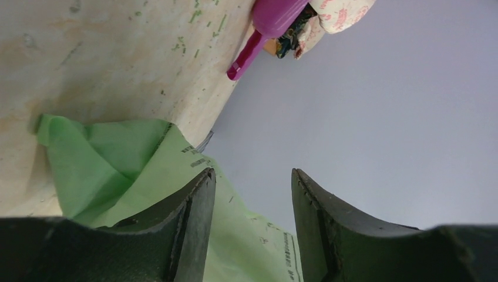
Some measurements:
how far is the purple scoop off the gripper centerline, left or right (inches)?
From here, 1.3 in right.
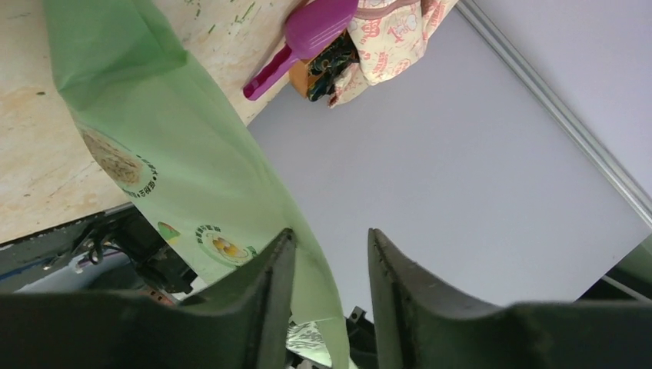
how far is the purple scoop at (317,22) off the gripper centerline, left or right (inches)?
From here, 0.7 in left.
